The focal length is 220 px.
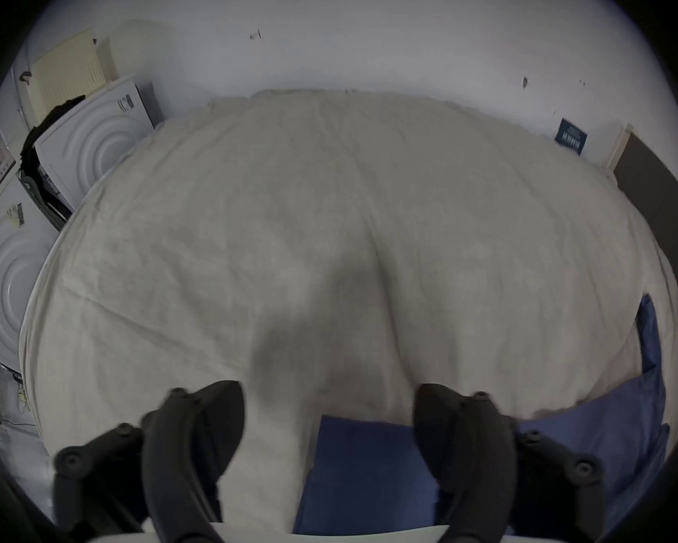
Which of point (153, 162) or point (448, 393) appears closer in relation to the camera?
point (448, 393)

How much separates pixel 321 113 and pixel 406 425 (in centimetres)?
49.3

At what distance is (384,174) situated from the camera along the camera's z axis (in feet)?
0.759

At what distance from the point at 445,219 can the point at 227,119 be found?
549 mm

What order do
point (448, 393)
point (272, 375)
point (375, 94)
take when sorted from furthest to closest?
point (375, 94) → point (272, 375) → point (448, 393)

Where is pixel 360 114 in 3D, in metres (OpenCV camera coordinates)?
(0.044, -0.305, 0.364)

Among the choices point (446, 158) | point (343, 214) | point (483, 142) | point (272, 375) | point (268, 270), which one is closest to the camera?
point (272, 375)

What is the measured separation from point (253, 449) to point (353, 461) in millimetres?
61

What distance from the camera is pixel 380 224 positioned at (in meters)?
0.186

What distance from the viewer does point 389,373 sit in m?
0.122

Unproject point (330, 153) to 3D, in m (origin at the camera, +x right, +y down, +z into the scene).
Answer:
(-0.010, -0.152, 0.262)

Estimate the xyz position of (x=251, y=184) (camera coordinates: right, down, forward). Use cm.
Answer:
(-10.0, -10.2, 23.3)

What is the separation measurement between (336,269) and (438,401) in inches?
4.35

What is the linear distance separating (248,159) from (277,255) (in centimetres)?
19.0

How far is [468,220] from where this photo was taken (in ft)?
0.629

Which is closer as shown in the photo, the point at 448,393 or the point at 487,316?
the point at 448,393

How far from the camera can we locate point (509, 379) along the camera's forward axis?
4.44 inches

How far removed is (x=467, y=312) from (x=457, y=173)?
193 mm

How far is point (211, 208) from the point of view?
0.704 ft

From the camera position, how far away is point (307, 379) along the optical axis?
123 millimetres

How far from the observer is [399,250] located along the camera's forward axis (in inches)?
6.73

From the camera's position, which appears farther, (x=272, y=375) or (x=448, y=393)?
(x=272, y=375)

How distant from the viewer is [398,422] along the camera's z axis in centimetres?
10.6
